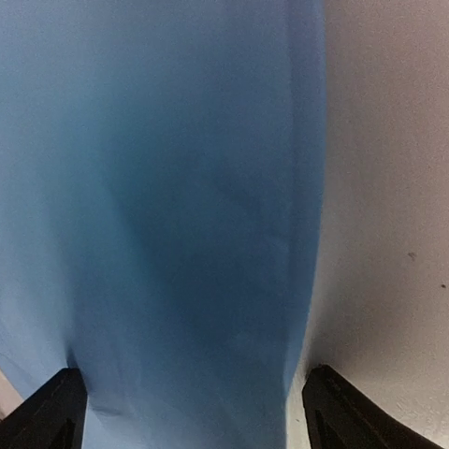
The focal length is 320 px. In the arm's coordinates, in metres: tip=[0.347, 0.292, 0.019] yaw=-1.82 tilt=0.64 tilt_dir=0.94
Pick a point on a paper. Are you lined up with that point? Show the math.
Paper: pixel (137, 207)
Spot straight below the gripper: (224, 363)
Gap right in the picture ≈ -0.029 m
Gap up in the picture ≈ 0.053 m
Picture right, in the arm's axes = (cos(yaw), sin(yaw)) = (cos(-1.82), sin(-1.82)) = (-0.247, -0.969)
Picture up, in the arm's axes = (-sin(yaw), cos(yaw)) = (0.969, -0.247)
Move = gap right · picture right + gap up · picture up = -0.029 · (-0.247, -0.969) + 0.053 · (0.969, -0.247) = (0.059, 0.015) m
New position = tip + move = (0.347, 0.292) + (0.059, 0.015) = (0.406, 0.307) m
Distance to move = √(0.059² + 0.015²) = 0.061 m
Lined up (within 0.02 m)? 0.061 ≥ 0.02, so no
